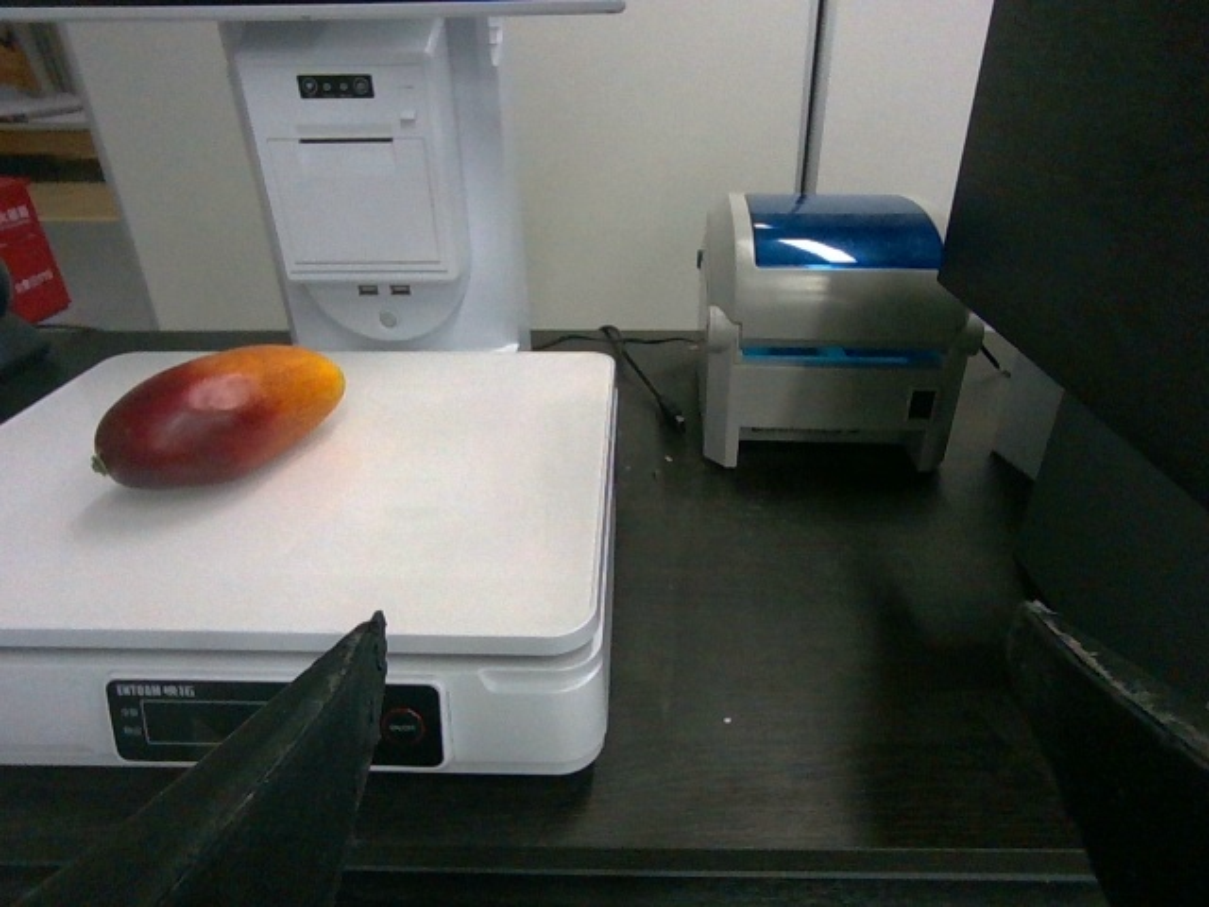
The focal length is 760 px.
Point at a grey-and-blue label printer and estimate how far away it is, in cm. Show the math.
Pixel: (832, 324)
Endpoints: (703, 330), (983, 336)
Apparent size = sqrt((983 - 703)**2 + (336 - 330)**2) = 280 px
True size ~ 19.1 cm
Depth = focal length * true size / apparent size = 760 * 19.1 / 280 = 51.8 cm
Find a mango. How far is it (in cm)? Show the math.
Pixel: (220, 414)
Endpoints: (198, 359), (238, 479)
Apparent size = sqrt((238 - 198)**2 + (479 - 359)**2) = 126 px
True size ~ 6.1 cm
Depth = focal length * true size / apparent size = 760 * 6.1 / 126 = 36.8 cm
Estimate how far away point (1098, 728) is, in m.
0.082
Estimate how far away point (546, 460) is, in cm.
40.7
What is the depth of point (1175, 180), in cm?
25.1
